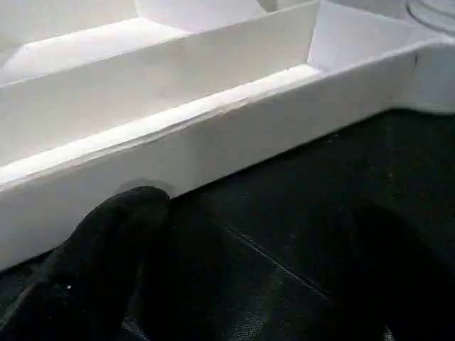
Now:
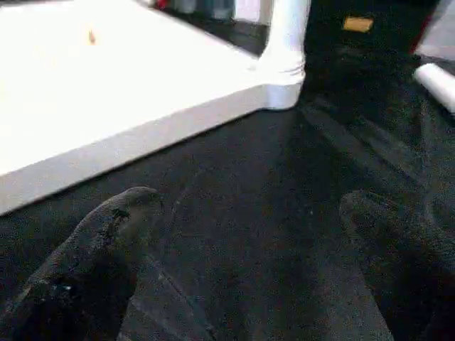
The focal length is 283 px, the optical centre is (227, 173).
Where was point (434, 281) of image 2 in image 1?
on the gripper
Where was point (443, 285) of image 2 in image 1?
on the gripper
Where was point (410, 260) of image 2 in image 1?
on the gripper
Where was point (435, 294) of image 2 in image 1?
on the gripper
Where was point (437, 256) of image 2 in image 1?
on the gripper
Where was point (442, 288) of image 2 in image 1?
on the gripper
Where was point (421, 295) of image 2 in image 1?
on the gripper
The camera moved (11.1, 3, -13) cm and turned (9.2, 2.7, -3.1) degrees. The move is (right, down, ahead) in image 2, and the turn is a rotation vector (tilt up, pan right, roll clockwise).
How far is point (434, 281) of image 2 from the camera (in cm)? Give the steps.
Match in image 1: it moves with the camera, so can't triangulate
Depth by eye ≈ 6.0 cm
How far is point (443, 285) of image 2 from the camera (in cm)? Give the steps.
Match in image 1: it moves with the camera, so can't triangulate
Depth by eye ≈ 5.9 cm
